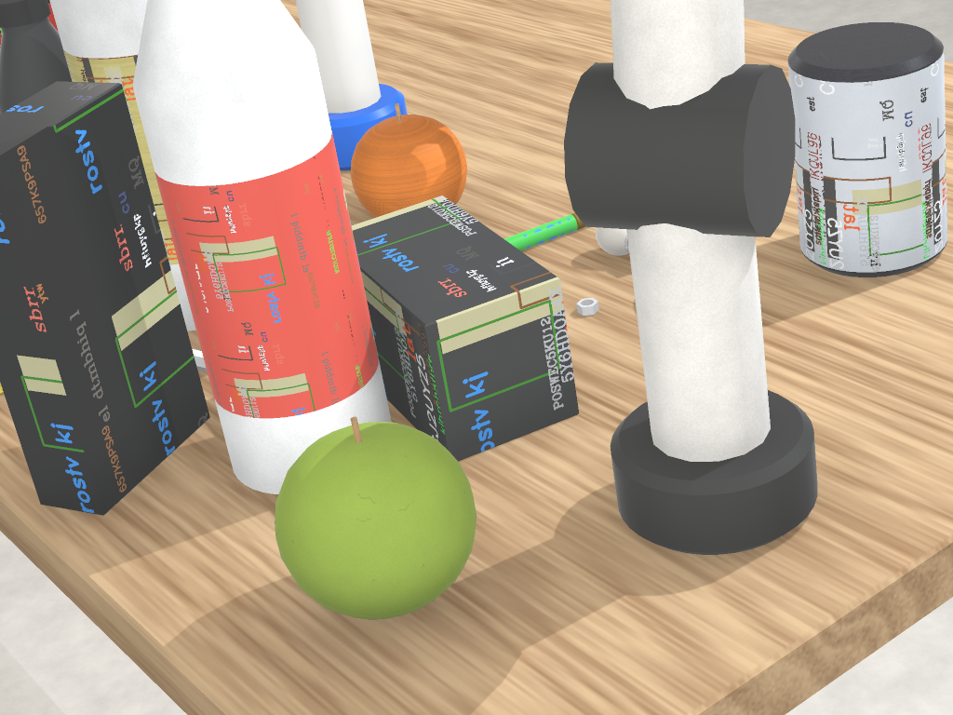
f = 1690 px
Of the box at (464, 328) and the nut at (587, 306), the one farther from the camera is the nut.
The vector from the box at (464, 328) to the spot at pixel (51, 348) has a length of 18 centimeters.
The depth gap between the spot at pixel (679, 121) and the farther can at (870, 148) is 22 centimeters.
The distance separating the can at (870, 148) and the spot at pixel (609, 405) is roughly 18 centimeters.
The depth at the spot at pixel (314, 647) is 65 centimeters.
